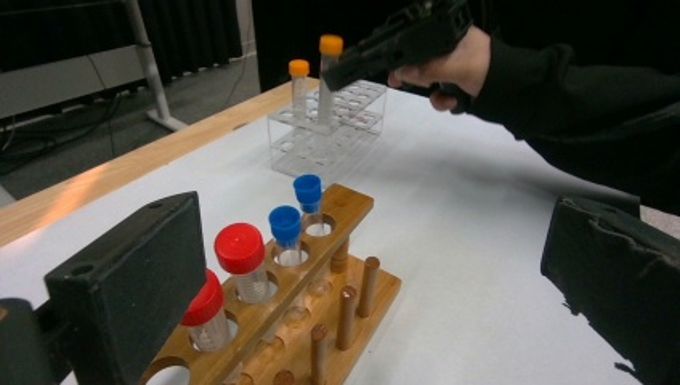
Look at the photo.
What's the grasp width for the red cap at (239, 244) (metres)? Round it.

0.02 metres

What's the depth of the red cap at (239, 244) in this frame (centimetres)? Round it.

15 centimetres

